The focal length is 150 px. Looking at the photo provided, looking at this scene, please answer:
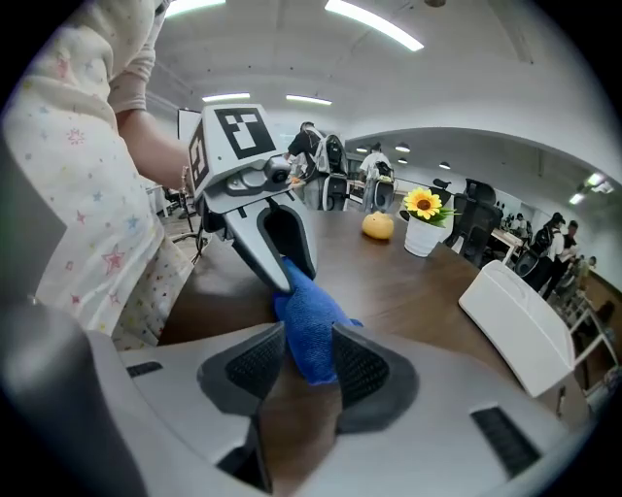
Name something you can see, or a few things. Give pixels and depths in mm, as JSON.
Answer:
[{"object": "towel", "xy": [306, 325], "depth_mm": 114}]

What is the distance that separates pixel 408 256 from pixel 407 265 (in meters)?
0.053

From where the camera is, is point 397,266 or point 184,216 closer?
point 397,266

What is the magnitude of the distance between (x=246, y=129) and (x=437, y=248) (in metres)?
0.614

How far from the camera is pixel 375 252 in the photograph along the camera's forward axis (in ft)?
1.172

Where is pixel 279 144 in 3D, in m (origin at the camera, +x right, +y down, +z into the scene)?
(-0.034, -0.117, 0.135)

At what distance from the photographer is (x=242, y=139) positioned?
103 millimetres

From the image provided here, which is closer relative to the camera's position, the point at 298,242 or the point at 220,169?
the point at 220,169

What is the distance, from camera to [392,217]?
693 millimetres

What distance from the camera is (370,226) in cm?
42.4

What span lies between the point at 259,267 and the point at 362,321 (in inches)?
6.09

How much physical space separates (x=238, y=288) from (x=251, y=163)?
0.596ft

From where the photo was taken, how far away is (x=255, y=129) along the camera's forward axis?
111 mm

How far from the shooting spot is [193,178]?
0.113 m

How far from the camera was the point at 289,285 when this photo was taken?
5.47 inches

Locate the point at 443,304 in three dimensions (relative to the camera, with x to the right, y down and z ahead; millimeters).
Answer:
(254, 99, 214)

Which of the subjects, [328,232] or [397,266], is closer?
[397,266]

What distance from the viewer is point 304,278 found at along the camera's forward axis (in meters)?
0.157
